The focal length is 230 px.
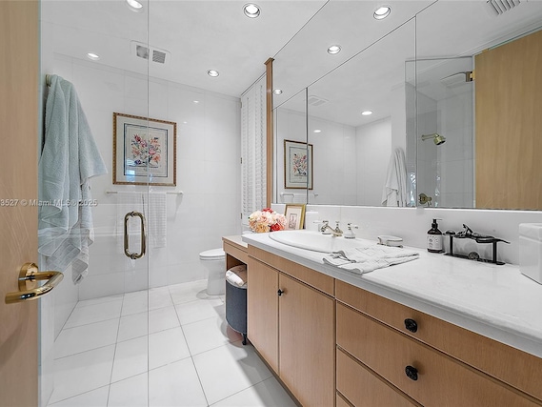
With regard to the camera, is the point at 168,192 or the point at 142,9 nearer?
the point at 142,9

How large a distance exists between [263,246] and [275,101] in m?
1.68

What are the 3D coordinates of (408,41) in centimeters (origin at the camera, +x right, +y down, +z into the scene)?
(78, -92, 127)

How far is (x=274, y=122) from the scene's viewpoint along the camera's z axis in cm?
243

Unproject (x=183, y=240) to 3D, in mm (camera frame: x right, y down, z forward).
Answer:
(-1125, 483, 3045)

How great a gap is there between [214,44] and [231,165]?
4.81 ft

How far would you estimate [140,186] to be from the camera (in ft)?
5.06

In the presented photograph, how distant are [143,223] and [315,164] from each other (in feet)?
4.54

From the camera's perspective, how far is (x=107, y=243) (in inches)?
54.2

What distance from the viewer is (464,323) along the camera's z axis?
1.67 ft

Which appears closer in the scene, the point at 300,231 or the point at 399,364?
the point at 399,364

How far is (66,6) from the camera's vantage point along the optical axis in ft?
4.12

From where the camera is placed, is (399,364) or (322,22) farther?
(322,22)

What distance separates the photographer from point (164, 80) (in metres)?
2.87

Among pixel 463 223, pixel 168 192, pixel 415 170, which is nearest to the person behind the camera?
pixel 463 223

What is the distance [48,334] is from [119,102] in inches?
52.9

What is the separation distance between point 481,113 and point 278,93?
1776 millimetres

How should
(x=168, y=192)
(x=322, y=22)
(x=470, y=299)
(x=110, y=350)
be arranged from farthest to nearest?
(x=168, y=192) > (x=322, y=22) > (x=110, y=350) > (x=470, y=299)

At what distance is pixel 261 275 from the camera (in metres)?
1.45

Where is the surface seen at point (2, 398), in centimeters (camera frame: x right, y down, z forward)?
(-57, 42, 52)

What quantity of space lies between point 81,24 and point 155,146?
145cm

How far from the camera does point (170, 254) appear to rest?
296 centimetres

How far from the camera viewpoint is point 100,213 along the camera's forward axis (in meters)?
1.32
